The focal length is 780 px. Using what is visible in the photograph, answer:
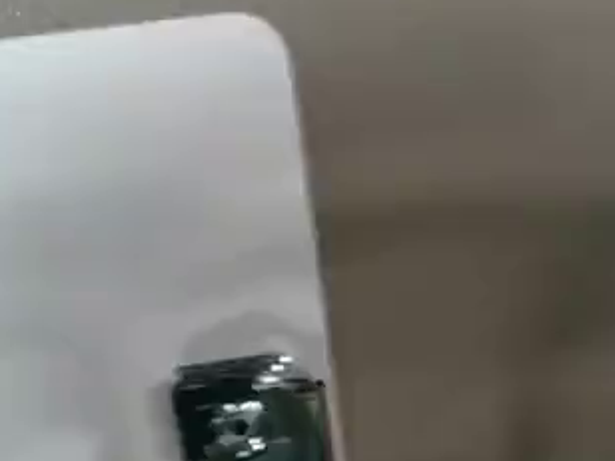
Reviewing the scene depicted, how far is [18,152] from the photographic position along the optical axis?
0.464 feet

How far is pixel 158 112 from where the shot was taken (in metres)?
0.14

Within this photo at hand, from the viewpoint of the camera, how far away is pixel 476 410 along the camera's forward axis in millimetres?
149

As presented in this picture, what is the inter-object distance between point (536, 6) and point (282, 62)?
47 mm

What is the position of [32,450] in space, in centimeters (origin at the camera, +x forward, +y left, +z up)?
(14.9, 5.2, -4.2)

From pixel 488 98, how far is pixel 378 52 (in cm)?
2.2

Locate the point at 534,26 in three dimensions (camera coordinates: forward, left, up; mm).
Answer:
(140, -41, 37)

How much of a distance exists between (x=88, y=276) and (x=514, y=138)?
0.08 m

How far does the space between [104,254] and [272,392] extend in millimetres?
39

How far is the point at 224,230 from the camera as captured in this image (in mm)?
144

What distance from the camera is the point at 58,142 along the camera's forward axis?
0.463 ft

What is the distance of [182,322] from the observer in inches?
5.74

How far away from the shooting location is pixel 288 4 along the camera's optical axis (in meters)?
0.14

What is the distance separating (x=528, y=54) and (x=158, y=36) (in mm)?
66

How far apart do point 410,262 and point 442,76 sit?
0.04 m

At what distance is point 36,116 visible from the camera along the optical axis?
0.461ft

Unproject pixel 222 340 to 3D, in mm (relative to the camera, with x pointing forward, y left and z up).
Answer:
(146, 16, -21)

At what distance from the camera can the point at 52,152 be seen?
5.57 inches
